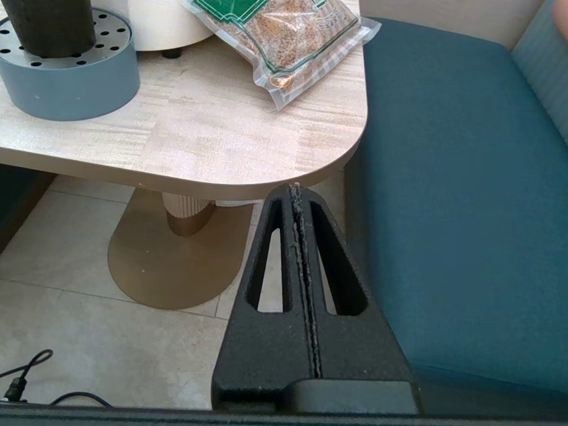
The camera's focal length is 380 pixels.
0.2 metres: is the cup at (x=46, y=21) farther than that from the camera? yes
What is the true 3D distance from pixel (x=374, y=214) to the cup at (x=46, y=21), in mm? Around 630 millimetres.
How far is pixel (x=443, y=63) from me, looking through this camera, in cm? Close to 116.4 centimetres.
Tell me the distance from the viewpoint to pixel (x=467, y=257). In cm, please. Its depth is about 70.3 centimetres.
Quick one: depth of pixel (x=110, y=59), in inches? 12.4 inches.
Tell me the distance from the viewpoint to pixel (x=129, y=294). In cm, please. Pixel (x=129, y=294) sits about 97.4 centimetres away.
